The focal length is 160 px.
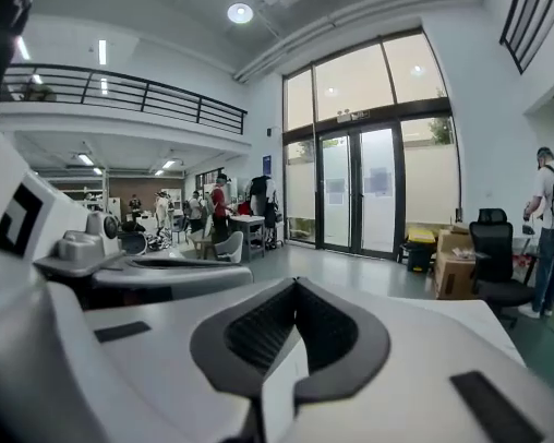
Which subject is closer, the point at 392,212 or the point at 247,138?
the point at 392,212

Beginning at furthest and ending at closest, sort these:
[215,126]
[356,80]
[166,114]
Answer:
[215,126], [166,114], [356,80]

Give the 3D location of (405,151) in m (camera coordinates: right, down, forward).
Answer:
(2.115, -1.127, 2.091)

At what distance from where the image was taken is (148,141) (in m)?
2.765

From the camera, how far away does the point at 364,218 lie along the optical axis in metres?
2.791

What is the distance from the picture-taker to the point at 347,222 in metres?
3.020

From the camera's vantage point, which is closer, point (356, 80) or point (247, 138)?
point (356, 80)

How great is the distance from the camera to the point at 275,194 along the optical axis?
3578 millimetres

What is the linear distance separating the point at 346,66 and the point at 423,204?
3227 millimetres

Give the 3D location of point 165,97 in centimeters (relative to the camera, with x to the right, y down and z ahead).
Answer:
(-251.6, -253.6, 266.3)

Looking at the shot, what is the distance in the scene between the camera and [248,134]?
13.915 feet

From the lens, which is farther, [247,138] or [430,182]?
[247,138]

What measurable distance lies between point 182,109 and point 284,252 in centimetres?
390.5

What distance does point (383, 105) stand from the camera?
2.133m

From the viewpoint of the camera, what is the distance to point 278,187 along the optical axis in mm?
3853

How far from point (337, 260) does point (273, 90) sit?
13.985 ft

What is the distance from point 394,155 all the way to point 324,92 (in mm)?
2103

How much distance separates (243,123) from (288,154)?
1.792 m

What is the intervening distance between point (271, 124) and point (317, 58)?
2.039 metres

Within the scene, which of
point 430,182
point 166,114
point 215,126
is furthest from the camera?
point 215,126

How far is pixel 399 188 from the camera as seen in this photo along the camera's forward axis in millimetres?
2248

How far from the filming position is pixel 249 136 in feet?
13.842

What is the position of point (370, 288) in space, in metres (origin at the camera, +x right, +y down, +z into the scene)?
(1.186, 0.914, 1.917)
